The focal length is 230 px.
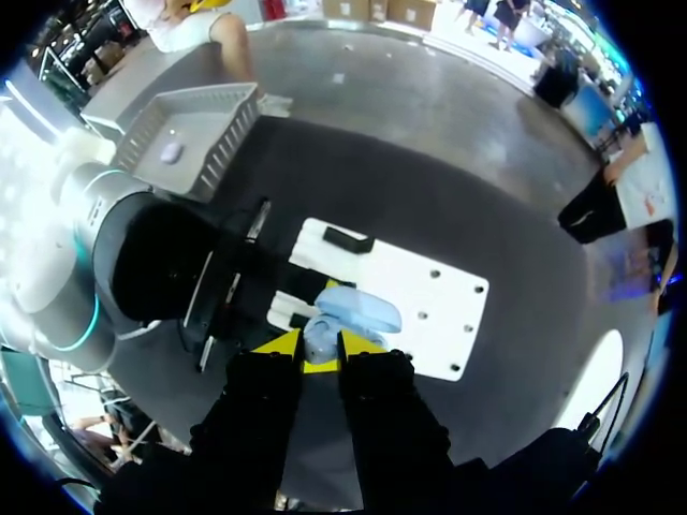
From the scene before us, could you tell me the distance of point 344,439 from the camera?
0.249 m

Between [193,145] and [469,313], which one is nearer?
[469,313]

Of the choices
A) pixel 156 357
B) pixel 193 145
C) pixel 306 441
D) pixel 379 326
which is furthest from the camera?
pixel 193 145

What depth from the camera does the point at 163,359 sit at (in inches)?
11.17

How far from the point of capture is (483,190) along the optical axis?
1.062 feet

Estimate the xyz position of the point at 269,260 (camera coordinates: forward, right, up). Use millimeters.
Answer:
(149, -40, -7)

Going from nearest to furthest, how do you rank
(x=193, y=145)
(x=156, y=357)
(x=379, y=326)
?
1. (x=379, y=326)
2. (x=156, y=357)
3. (x=193, y=145)

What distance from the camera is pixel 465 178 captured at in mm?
331

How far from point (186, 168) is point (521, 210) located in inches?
25.68

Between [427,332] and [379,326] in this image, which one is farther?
[427,332]

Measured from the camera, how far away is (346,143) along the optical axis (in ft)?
1.166

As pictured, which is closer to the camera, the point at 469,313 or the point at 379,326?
the point at 379,326

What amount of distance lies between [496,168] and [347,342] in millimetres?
569

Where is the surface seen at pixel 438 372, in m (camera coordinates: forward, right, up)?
(0.260, 0.153, -0.173)

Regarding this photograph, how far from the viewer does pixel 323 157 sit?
350 mm

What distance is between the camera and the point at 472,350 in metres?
0.267

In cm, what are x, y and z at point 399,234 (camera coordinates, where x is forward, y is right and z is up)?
(31.4, 10.0, 2.3)

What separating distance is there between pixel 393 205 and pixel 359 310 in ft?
0.814

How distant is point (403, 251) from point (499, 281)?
17.8 cm

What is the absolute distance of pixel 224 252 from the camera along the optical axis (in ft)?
0.448

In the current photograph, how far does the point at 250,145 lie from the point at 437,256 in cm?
36.6

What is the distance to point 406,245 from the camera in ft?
1.018

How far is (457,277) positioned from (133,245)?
35.0cm
